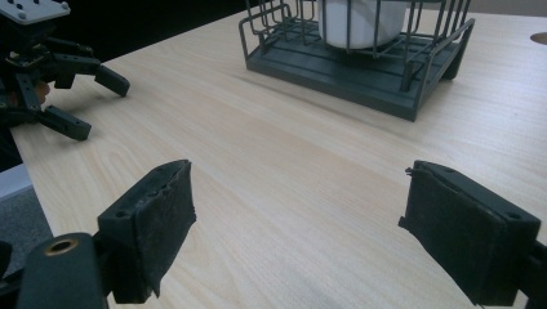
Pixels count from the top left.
Of the two, the surface at <121, 58> and the surface at <137, 129>, which is closest to the camera?
Answer: surface at <137, 129>
Of the two, the surface at <254, 144> and the surface at <75, 113>, which is closest to the camera?
Answer: surface at <254, 144>
Of the two, the surface at <489, 111> and the surface at <267, 287>, which is closest to the camera?
Answer: surface at <267, 287>
Looking at this photo, what's the depth of the surface at <17, 80>? Use centimeters. Just the number.
Answer: 26.7
